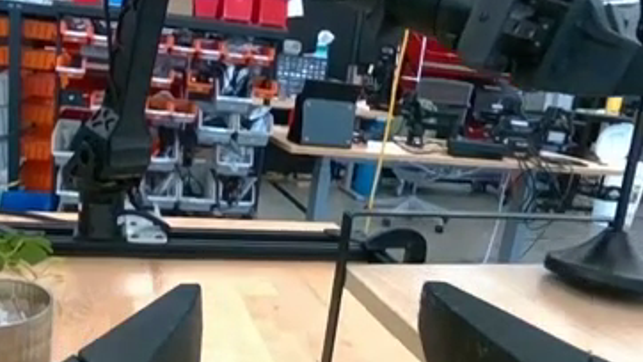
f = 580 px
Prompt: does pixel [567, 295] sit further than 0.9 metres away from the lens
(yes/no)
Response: no

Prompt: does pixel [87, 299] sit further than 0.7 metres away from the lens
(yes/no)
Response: no

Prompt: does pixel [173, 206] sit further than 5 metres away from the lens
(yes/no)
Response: no

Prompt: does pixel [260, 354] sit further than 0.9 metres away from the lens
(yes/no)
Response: no

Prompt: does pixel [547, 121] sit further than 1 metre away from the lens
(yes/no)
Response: yes

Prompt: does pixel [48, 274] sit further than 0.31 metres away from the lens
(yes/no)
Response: yes

